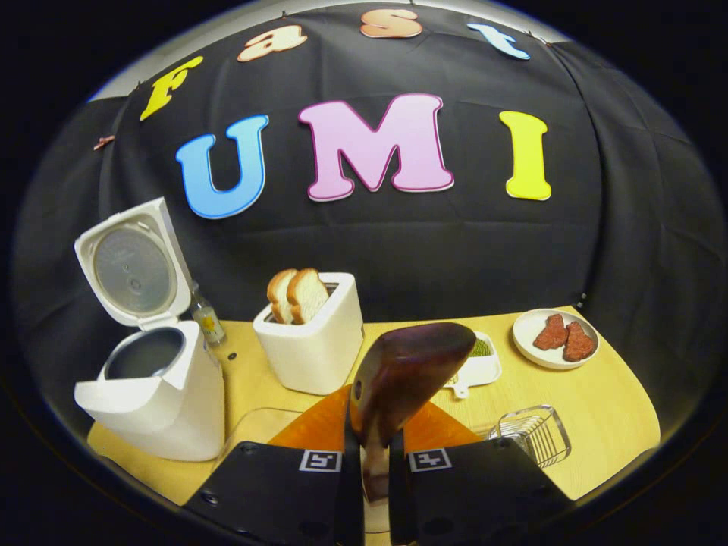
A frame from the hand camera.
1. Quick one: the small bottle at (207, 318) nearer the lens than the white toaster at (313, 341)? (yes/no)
no
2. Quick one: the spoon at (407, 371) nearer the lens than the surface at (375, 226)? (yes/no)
yes
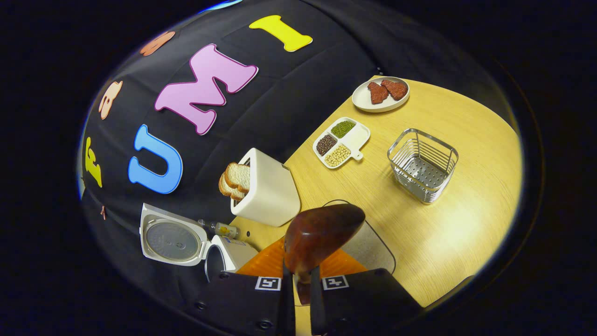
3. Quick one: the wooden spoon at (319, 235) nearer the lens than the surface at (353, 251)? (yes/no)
yes
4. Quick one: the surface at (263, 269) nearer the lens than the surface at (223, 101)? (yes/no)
yes
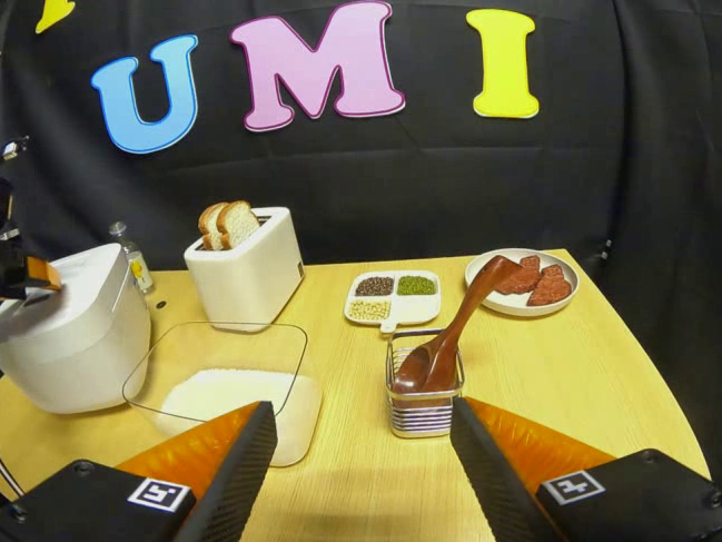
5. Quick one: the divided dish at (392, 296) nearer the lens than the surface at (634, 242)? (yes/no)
yes
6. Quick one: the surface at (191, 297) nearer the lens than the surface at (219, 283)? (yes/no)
no
